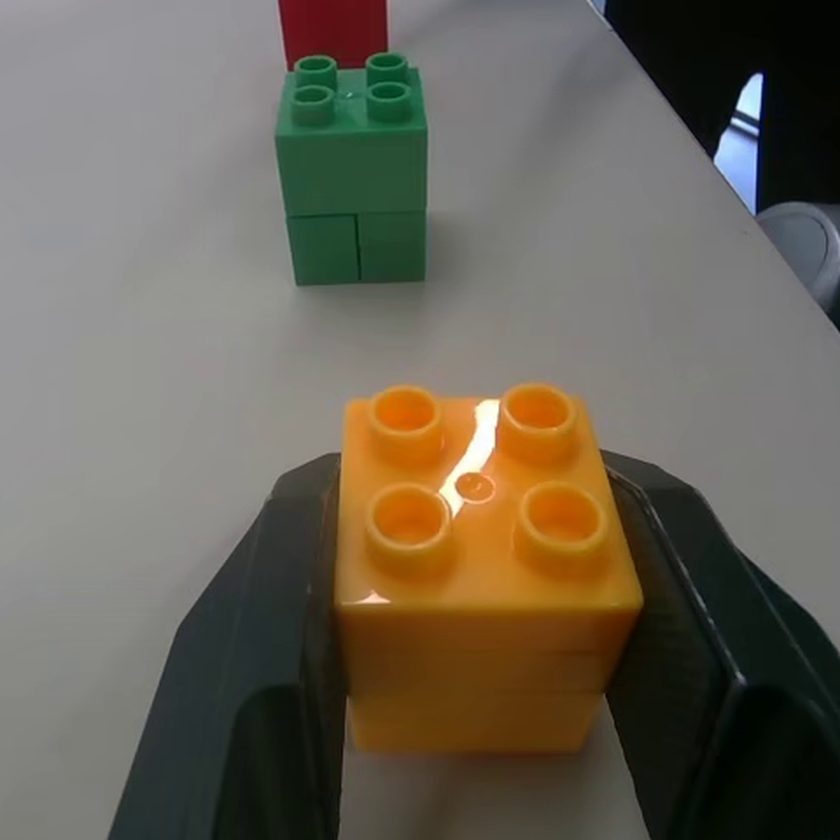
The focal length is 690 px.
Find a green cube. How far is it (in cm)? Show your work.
Position in the image: (350, 135)
Edges: (275, 137), (425, 131)
Apparent size = √((425 − 275)² + (137 − 131)²) = 150 px
Actual size ≈ 3.0 cm
Depth = focal length × actual size / apparent size = 690 × 3.0 / 150 = 13.8 cm
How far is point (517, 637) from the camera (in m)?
0.072
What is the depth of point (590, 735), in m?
0.081
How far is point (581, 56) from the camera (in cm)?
23.4
